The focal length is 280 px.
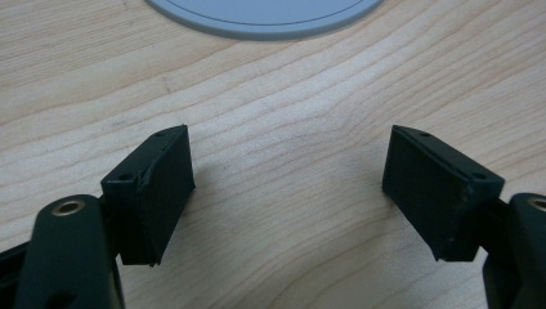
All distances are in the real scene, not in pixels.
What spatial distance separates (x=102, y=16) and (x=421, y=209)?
0.535 feet

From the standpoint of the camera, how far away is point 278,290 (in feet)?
0.30

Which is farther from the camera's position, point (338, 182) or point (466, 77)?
point (466, 77)

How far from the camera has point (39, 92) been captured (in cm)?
11.9

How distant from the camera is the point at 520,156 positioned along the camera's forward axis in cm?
11.1

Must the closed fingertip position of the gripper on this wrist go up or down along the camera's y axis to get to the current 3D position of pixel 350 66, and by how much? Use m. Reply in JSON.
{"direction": "up", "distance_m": 0.036}

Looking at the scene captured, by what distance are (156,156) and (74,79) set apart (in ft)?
0.27

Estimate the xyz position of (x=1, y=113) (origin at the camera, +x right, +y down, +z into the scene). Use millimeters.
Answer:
(-111, -17, 114)

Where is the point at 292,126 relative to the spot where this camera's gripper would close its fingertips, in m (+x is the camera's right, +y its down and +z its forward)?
(0.003, -0.007, 0.007)

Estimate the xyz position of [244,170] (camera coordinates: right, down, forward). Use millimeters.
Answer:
(-11, 6, 107)

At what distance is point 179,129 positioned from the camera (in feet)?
0.28

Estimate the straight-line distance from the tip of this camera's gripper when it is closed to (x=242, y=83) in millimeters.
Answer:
36

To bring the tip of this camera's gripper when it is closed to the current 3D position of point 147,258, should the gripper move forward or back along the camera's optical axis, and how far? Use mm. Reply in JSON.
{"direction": "back", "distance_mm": 39}

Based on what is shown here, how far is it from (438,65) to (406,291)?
0.328 ft

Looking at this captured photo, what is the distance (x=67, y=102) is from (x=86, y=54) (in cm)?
2.6

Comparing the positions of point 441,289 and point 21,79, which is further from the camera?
point 21,79

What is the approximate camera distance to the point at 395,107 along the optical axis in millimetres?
119

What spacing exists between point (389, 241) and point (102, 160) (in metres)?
0.11

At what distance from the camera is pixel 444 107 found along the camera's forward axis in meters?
0.12

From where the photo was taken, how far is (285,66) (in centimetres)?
12.7

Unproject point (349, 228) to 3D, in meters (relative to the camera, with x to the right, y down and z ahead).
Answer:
(0.027, 0.026, 0.099)

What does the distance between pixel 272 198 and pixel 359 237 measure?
3.4cm

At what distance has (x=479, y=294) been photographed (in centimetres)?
9.2

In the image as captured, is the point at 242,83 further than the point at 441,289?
Yes

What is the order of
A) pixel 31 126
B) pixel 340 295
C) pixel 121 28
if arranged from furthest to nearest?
pixel 121 28, pixel 31 126, pixel 340 295

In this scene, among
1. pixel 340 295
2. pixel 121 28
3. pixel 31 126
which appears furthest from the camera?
pixel 121 28

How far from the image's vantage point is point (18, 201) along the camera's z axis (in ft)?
0.33
